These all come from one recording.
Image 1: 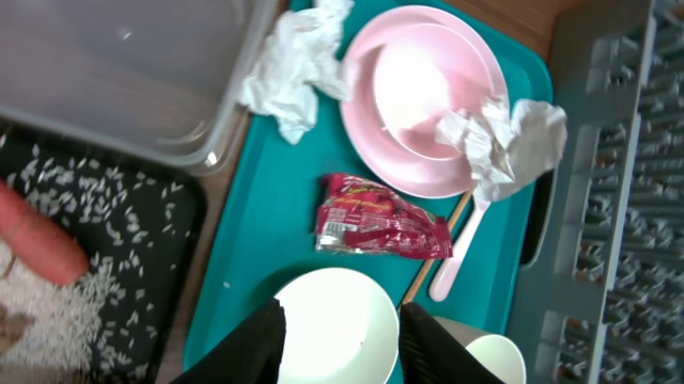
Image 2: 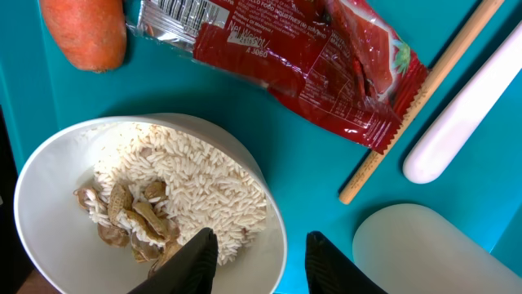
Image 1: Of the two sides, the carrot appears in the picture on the left.
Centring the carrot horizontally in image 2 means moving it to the right.
